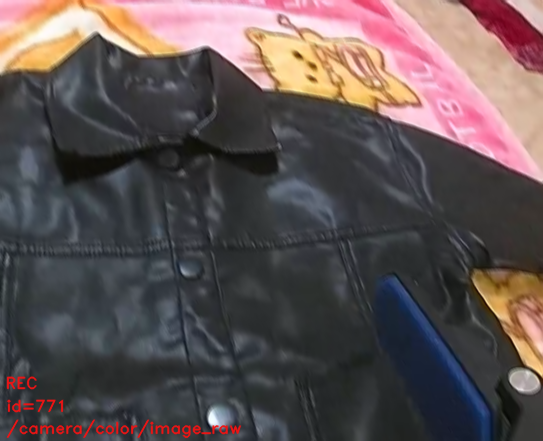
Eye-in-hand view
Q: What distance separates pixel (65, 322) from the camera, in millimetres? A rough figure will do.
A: 263 mm.
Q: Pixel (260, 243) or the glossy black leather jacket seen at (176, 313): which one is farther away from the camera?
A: Pixel (260, 243).
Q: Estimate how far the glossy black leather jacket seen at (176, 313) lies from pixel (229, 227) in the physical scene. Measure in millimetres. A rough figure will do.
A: 84 mm.
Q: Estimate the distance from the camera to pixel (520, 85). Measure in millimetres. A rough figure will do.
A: 799 mm.
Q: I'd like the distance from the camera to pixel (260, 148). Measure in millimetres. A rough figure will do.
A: 391 mm.
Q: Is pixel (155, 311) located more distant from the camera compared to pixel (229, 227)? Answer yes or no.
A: No.
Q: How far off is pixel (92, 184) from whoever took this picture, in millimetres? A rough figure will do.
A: 330 mm.
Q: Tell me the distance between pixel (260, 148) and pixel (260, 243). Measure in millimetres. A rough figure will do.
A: 86 mm.
